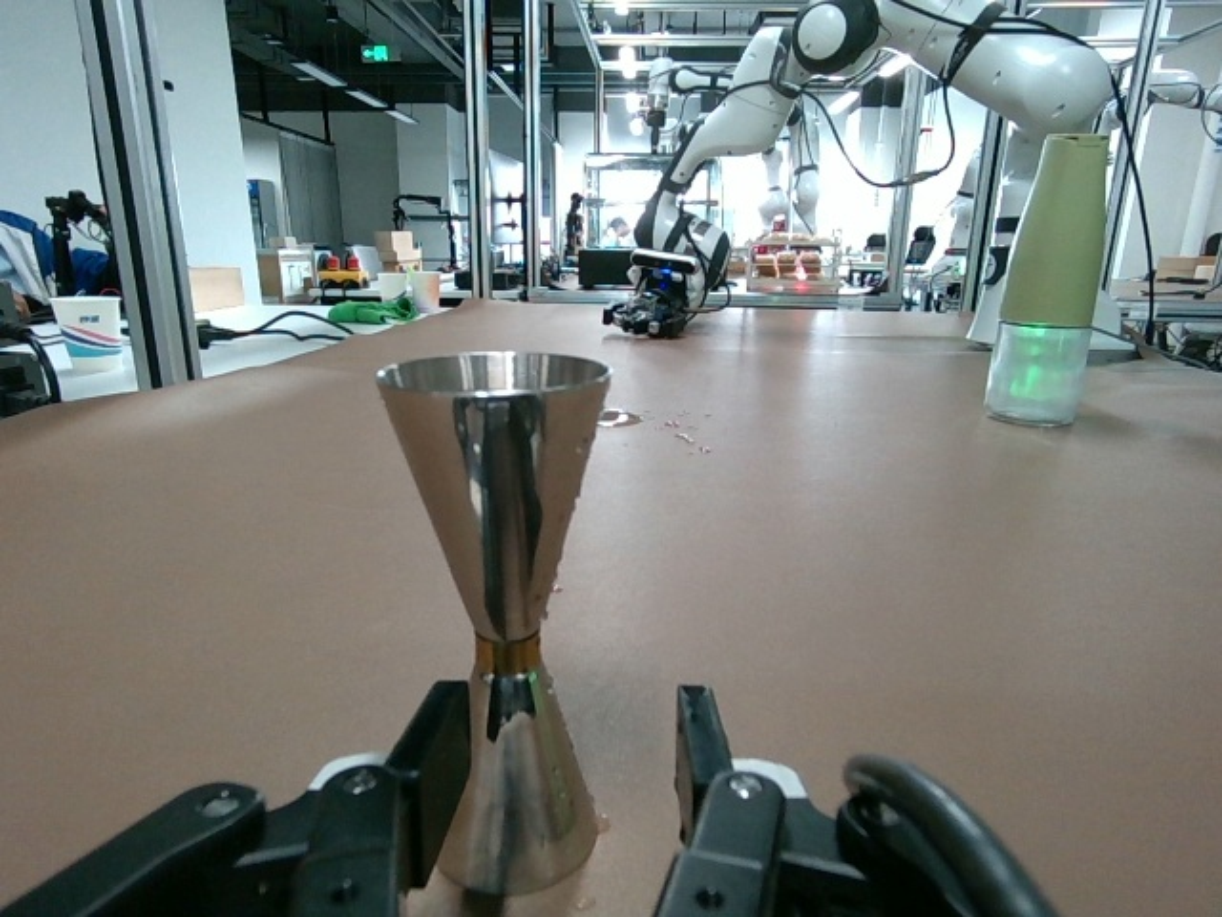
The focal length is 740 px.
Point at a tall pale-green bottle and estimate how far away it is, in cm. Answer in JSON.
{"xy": [1037, 371], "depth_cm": 61.8}
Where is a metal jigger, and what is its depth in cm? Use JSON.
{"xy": [493, 428], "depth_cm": 13.2}
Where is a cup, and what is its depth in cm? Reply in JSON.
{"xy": [86, 319], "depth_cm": 87.5}
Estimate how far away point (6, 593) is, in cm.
30.6
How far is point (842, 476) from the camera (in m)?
0.482
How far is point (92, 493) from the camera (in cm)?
42.3
